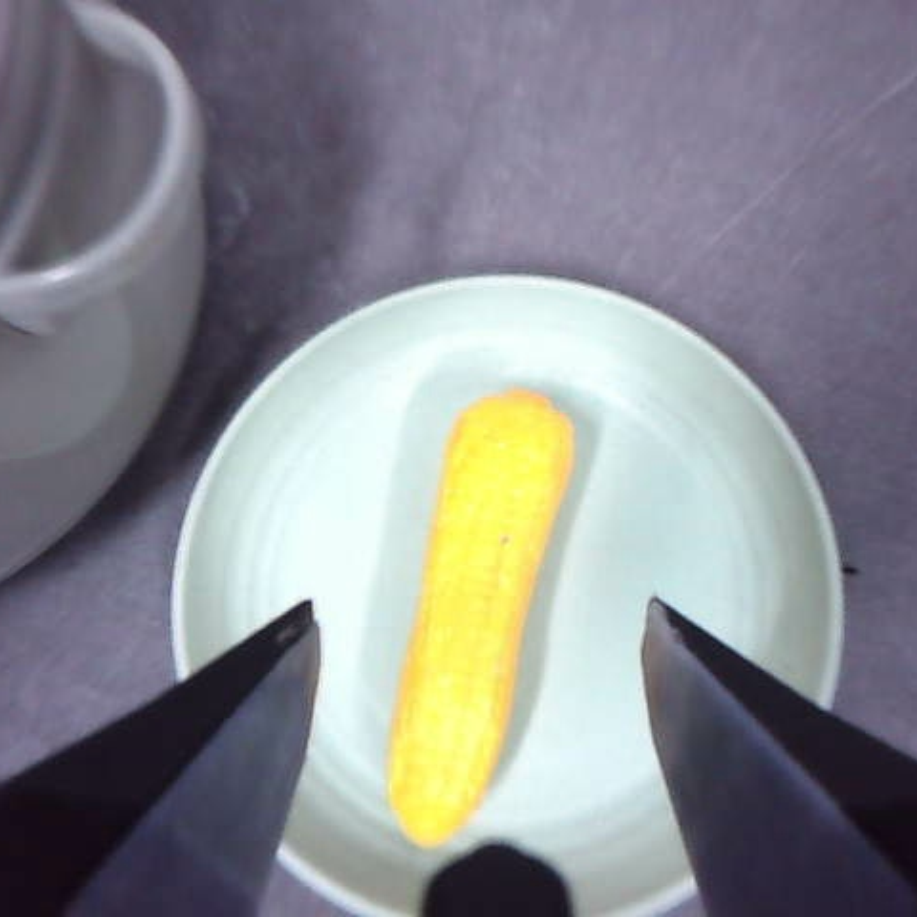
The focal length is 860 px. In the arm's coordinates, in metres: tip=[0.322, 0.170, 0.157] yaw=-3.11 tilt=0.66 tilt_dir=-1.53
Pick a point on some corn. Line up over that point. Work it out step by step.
Corn: pixel (480, 602)
Where the gripper would land: (481, 663)
Gap right in the picture ~ 0.001 m
Gap up in the picture ~ 0.016 m
Picture right, in the arm's axes = (cos(yaw), sin(yaw)) = (cos(-3.11), sin(-3.11)) = (-1.000, -0.032)
Picture up, in the arm's axes = (-sin(yaw), cos(yaw)) = (0.032, -1.000)
Move = gap right * picture right + gap up * picture up = 0.001 * (-1.000, -0.032) + 0.016 * (0.032, -1.000) = (0.000, -0.016) m
New position = tip + move = (0.322, 0.170) + (0.000, -0.016) = (0.322, 0.154) m
Distance to move = sqrt(0.000**2 + (-0.016)**2) = 0.016 m
Already lined up (within 0.02 m)? 0.016 < 0.02, so yes
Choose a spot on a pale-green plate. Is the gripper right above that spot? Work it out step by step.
Pale-green plate: pixel (719, 480)
Where the gripper would land: (481, 663)
Gap right in the picture ~ 0.077 m
Gap up in the picture ~ 0.060 m
Picture right, in the arm's axes = (cos(yaw), sin(yaw)) = (cos(-3.11), sin(-3.11)) = (-1.000, -0.032)
Picture up, in the arm's axes = (-sin(yaw), cos(yaw)) = (0.032, -1.000)
Move = gap right * picture right + gap up * picture up = 0.077 * (-1.000, -0.032) + 0.060 * (0.032, -1.000) = (-0.075, -0.062) m
New position = tip + move = (0.322, 0.170) + (-0.075, -0.062) = (0.247, 0.108) m
Distance to move = sqrt((-0.075)**2 + (-0.062)**2) = 0.097 m
Lined up (within 0.02 m)? 0.097 >= 0.02, so no
